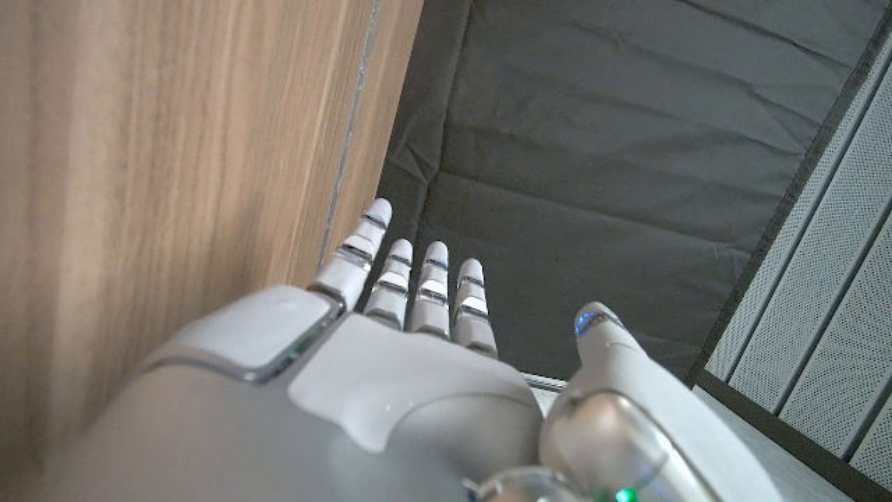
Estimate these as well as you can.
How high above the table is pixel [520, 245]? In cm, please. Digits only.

31.5

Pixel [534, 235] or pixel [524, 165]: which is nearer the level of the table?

pixel [524, 165]

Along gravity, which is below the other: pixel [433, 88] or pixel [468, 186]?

pixel [433, 88]

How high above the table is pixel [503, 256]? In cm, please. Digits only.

28.6

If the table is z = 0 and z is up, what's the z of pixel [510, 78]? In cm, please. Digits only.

18.5

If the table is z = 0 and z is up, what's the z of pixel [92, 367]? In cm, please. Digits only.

0.0

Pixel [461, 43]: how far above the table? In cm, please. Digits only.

8.1

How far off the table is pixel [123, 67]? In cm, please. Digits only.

0.0

